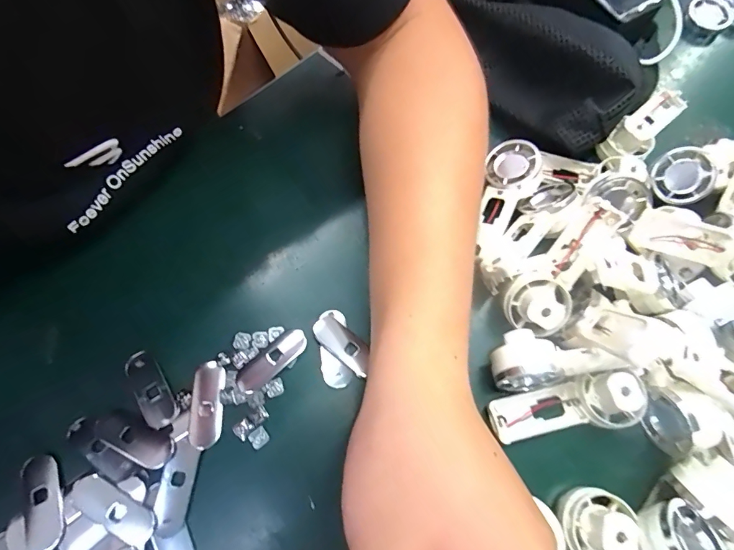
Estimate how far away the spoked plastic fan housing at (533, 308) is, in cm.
26.3
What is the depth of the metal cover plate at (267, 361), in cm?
26.6
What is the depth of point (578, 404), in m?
0.25
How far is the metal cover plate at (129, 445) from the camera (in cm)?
24.4
